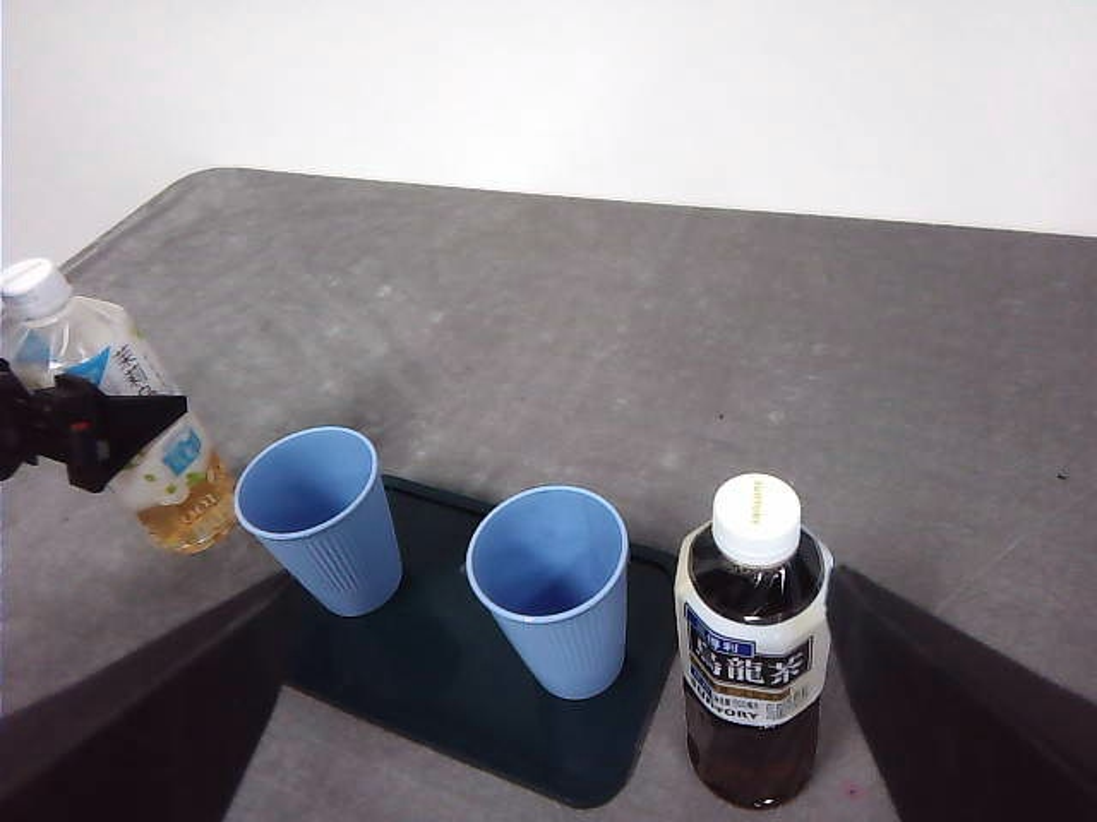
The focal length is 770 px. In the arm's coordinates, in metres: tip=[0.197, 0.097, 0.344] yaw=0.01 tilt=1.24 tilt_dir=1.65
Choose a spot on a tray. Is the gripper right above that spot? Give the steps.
Tray: at (429, 685)
Going straight down, the gripper lands: below the image
Gap right in the image ≈ -0.139 m
Gap up in the image ≈ 0.169 m
Image right, in the arm's axes = (cos(yaw), sin(yaw)) = (cos(0.01), sin(0.01)) = (1.000, 0.010)
Image up, in the arm's axes = (-sin(yaw), cos(yaw)) = (-0.010, 1.000)
Move = gap right * image right + gap up * image up = -0.139 * (1.000, 0.010) + 0.169 * (-0.010, 1.000) = (-0.141, 0.168) m
New position = tip + move = (0.197, 0.097) + (-0.141, 0.168) = (0.056, 0.265) m
Length of the move = sqrt((-0.141)^2 + 0.168^2) = 0.219 m
Lined up (within 0.02 m)? 0.219 >= 0.02, so no
